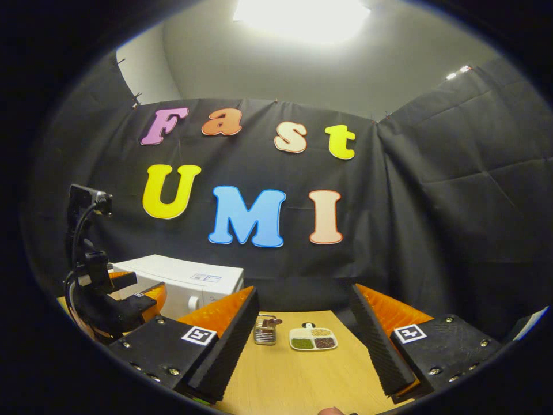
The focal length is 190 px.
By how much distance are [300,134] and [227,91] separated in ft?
5.180

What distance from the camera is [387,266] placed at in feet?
2.479

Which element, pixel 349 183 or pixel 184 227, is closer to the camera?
pixel 184 227

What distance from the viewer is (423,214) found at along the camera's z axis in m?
0.660

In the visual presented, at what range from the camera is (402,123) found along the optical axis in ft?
2.682

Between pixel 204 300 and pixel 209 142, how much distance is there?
83.4 centimetres

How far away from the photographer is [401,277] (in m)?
0.663

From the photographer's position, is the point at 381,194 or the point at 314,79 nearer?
the point at 381,194

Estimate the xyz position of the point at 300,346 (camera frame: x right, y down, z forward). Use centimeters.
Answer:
(5.2, 46.7, 40.4)

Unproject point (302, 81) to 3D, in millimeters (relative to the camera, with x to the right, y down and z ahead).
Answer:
(235, -1679, 1695)

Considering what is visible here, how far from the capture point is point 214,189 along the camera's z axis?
2.758 ft

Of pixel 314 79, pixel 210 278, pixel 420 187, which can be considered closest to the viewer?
pixel 210 278

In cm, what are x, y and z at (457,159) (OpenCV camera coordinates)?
(76.7, -24.9, 48.7)

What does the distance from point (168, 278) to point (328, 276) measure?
66.7 centimetres

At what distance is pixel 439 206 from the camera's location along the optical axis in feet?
1.865

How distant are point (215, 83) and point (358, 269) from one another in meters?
2.625

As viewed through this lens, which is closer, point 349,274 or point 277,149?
point 349,274

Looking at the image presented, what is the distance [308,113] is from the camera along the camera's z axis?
101.7cm

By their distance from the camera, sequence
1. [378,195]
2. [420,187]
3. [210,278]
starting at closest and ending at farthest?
[210,278], [420,187], [378,195]

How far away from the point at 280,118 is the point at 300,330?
3.848 ft

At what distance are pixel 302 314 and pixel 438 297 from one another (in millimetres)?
619

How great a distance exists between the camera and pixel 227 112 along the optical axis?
0.945 m

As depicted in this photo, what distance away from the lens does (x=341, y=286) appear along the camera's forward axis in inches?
30.32
